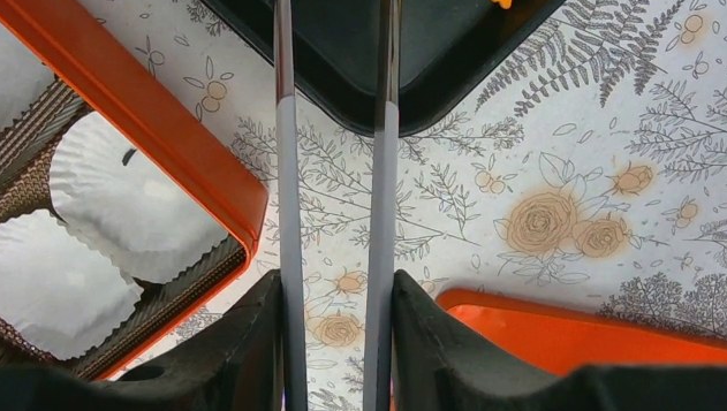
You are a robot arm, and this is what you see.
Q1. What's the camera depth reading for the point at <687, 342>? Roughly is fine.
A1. About 33 cm.

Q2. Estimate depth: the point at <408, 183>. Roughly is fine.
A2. About 28 cm.

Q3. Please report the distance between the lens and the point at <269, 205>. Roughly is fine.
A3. About 28 cm.

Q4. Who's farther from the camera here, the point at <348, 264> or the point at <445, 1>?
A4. The point at <348, 264>.

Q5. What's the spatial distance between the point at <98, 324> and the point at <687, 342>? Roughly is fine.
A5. About 38 cm.

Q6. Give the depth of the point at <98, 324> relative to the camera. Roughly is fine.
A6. About 29 cm.

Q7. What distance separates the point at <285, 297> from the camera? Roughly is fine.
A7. About 12 cm.

